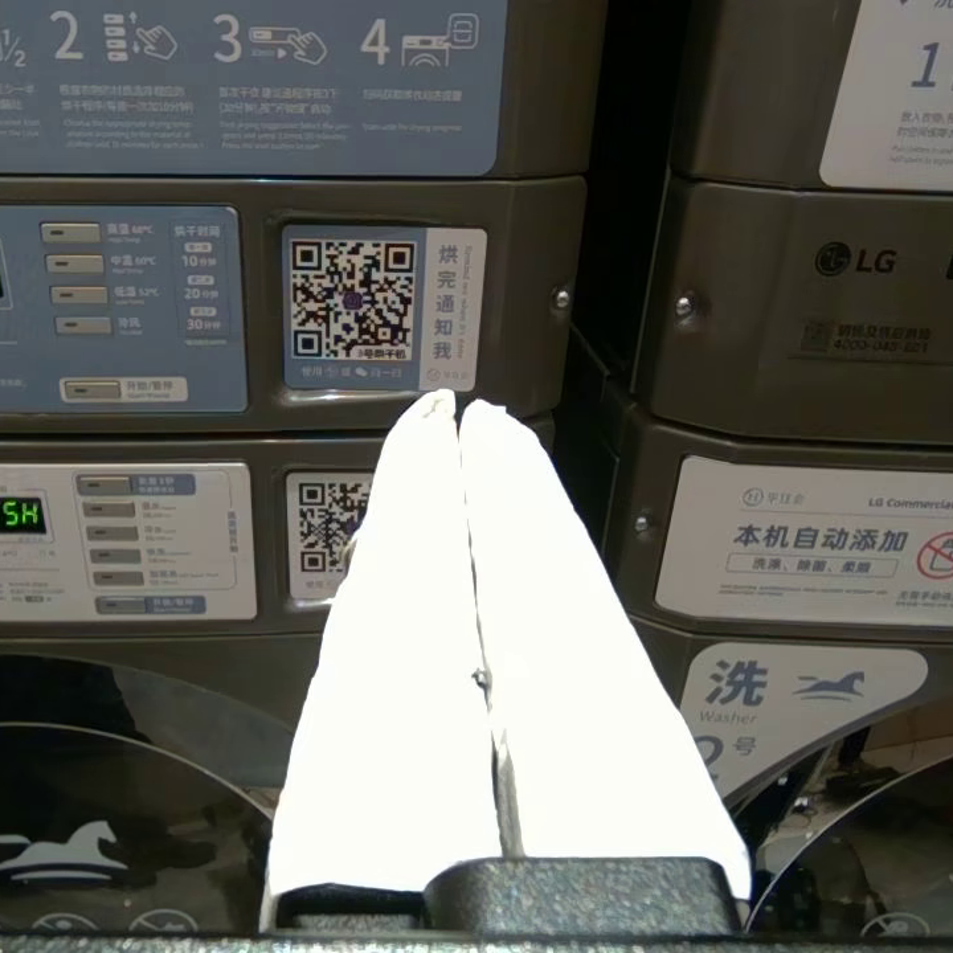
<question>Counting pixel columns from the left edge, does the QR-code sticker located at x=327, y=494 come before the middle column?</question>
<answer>yes</answer>
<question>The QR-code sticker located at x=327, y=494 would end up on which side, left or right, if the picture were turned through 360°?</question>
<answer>left</answer>
